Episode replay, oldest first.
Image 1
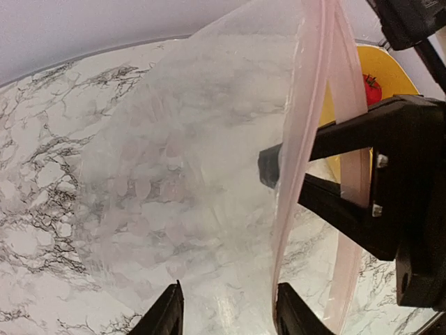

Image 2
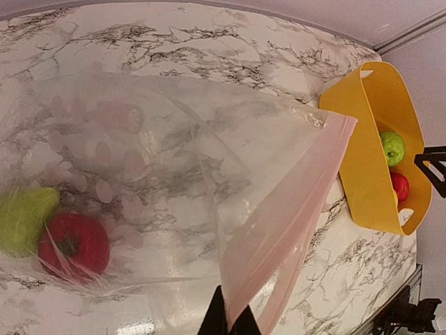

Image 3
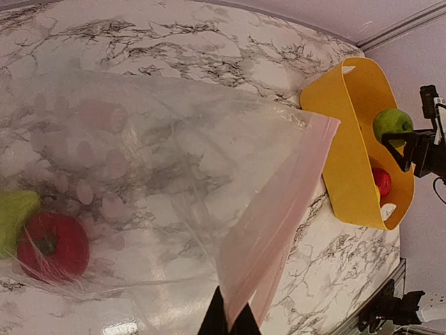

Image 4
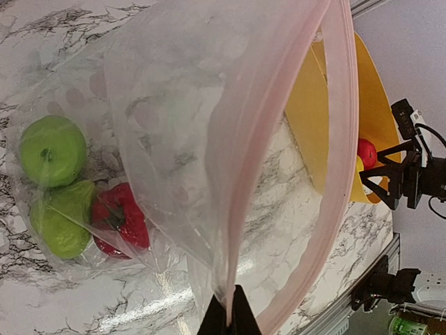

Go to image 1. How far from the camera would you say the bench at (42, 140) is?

Approx. 32.6 cm.

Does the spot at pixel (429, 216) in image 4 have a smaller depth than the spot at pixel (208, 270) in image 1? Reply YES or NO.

NO.

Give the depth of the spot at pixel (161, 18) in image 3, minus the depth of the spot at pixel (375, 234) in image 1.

22.1 cm.

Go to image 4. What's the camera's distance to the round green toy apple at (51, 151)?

Approx. 19.0 cm.

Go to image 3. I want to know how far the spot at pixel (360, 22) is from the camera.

Approx. 48.6 cm.

